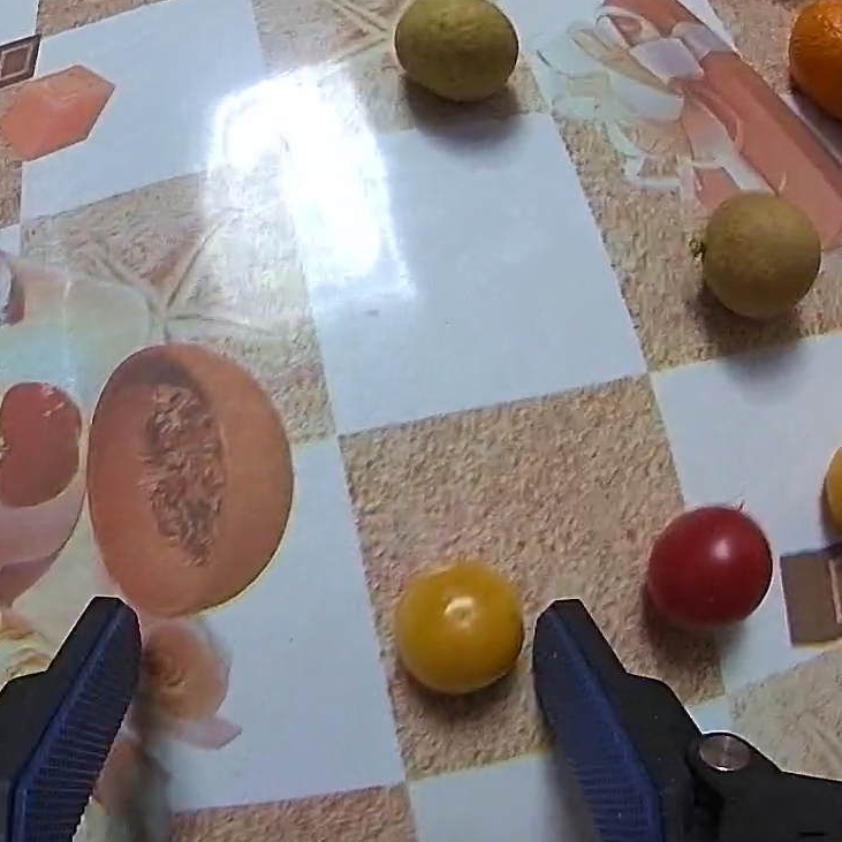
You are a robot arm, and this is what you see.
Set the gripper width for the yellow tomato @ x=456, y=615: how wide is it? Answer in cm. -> 2.1cm
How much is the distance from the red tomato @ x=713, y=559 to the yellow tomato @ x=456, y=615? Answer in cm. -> 4.4cm
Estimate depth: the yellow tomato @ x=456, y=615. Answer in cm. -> 10.7cm
